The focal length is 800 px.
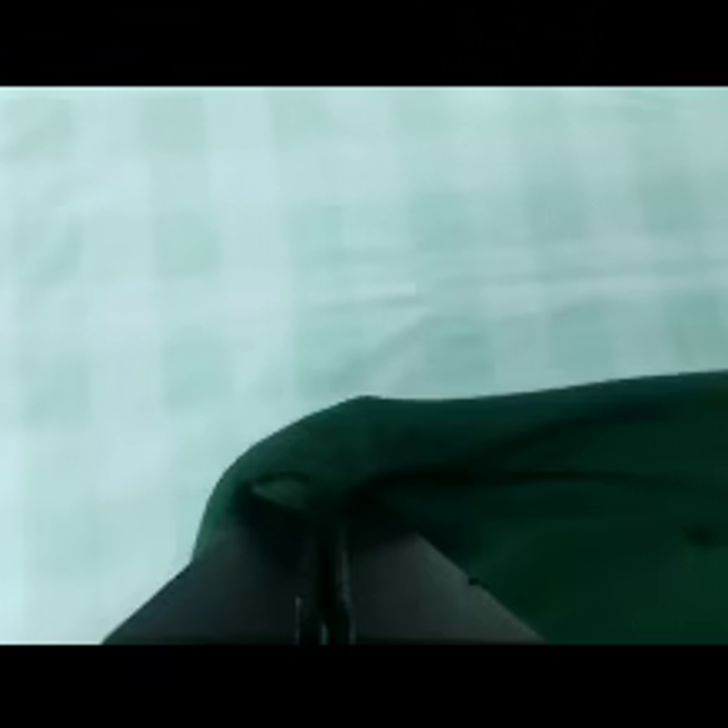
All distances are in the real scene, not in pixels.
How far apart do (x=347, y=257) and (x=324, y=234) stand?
2.0 centimetres

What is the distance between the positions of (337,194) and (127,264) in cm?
13.5

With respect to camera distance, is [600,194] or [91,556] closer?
[91,556]

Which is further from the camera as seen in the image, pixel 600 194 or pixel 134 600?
pixel 600 194

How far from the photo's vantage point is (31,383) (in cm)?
44.4

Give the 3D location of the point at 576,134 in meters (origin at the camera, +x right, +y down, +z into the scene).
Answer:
(0.140, -0.151, 0.534)

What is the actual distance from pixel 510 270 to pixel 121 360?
0.243 m

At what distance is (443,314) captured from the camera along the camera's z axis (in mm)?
491

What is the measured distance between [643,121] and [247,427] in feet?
1.092

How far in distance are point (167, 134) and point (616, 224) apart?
290 millimetres

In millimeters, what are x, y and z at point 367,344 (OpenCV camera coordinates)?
(2, -12, 480)

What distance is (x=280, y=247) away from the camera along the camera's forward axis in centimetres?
48.6

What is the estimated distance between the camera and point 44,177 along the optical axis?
0.472 m

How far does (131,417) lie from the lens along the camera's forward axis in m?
0.449

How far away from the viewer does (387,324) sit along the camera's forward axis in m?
0.485

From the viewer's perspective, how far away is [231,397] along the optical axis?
0.460 metres

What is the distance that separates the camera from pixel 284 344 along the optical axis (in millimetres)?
472

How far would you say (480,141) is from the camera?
20.57 inches

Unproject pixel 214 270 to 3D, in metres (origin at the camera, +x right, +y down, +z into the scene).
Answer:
(-0.089, -0.056, 0.476)

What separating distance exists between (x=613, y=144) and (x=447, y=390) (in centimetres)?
20.6

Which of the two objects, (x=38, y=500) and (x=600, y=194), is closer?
(x=38, y=500)
